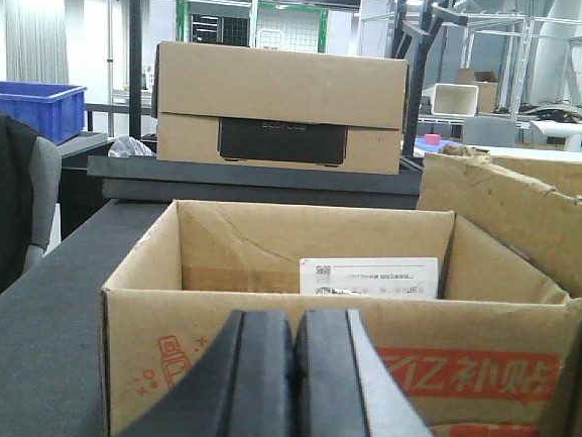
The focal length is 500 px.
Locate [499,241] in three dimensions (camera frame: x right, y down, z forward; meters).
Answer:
(0.124, 0.014, 0.302)

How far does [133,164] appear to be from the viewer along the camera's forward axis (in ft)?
2.963

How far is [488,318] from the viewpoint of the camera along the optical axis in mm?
211

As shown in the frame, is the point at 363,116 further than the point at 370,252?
Yes

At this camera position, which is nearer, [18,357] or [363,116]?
[18,357]

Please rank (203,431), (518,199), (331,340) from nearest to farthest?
(203,431), (331,340), (518,199)

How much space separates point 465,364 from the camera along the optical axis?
0.216 m

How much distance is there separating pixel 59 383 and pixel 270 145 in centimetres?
63.9

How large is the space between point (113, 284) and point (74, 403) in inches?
7.87

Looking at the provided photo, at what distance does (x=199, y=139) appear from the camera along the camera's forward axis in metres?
0.928

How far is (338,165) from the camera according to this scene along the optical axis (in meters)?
0.976

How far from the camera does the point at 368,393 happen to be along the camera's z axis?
77mm

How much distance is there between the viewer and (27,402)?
364 mm

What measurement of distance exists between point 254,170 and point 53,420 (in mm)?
623

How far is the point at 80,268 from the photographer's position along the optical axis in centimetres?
61.2

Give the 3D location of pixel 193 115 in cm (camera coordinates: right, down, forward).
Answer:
(-18.1, -19.0, 91.6)

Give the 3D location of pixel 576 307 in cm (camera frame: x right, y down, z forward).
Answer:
(12.0, 3.7, 21.6)

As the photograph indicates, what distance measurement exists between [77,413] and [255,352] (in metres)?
0.325

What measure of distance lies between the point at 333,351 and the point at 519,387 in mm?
170

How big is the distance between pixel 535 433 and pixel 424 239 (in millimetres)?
148

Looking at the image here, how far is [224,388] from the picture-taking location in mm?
77

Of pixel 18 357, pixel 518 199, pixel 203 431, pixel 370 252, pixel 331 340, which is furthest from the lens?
pixel 18 357

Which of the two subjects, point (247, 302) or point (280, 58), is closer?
point (247, 302)
